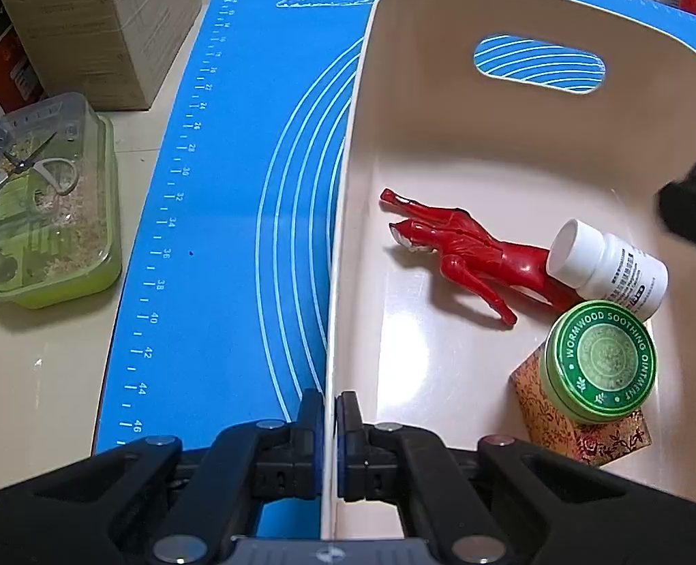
How far away from the viewer does the surface at (426,29) sit (centimeters)? ~24.3 centimetres
The surface at (660,370) or the surface at (152,41): which one is farther away from the camera? The surface at (152,41)
Estimate the camera's range to the surface at (692,359). I need it in centimeters. ~23.8 centimetres
How much distance separates the camera from the surface at (426,403) (centimeters)? ~24.5 centimetres
If I'm looking through this camera, how far away is the surface at (434,320) (centimeters)? ~26.5 centimetres
